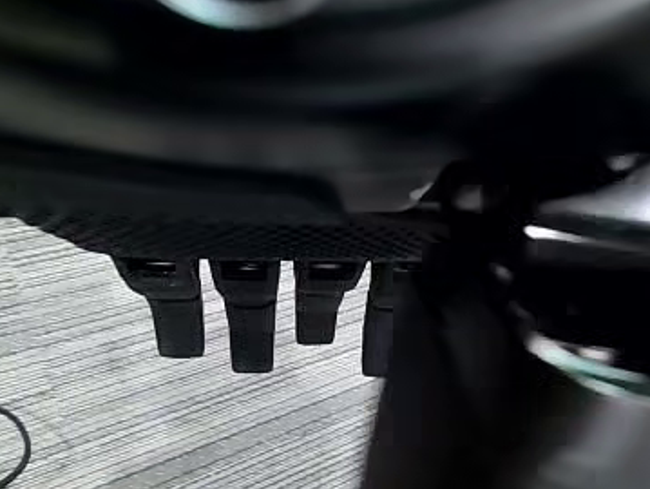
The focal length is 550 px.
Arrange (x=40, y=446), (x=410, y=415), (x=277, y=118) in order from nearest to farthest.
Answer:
(x=277, y=118)
(x=410, y=415)
(x=40, y=446)

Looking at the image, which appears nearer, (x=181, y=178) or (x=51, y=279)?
(x=181, y=178)

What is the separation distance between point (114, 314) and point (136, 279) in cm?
52.2

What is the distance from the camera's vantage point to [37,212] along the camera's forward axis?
0.248 feet

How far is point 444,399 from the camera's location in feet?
0.25

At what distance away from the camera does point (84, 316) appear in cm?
59.8

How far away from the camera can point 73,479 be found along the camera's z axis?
21.88 inches

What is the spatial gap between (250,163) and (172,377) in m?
0.56

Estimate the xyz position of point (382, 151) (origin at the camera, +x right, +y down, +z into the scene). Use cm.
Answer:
(0.7, -1.0, 6.4)

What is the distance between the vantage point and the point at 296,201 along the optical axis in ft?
0.23

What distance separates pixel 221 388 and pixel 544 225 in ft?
1.84

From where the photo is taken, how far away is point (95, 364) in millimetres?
589

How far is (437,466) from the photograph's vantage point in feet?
0.26

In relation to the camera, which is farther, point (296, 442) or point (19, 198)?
point (296, 442)

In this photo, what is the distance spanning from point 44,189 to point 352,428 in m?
0.61

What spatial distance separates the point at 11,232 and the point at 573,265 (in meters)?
0.64

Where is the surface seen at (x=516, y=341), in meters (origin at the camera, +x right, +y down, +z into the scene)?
(0.024, 0.012, 0.066)

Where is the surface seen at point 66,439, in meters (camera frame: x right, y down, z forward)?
(-0.275, 0.206, 0.563)

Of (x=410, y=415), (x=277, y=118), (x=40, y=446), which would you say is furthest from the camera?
(x=40, y=446)

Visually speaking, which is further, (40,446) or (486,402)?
(40,446)

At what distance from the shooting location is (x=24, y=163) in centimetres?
6.3

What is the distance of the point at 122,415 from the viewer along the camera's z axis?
1.884 feet

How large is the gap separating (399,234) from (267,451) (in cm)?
55.9
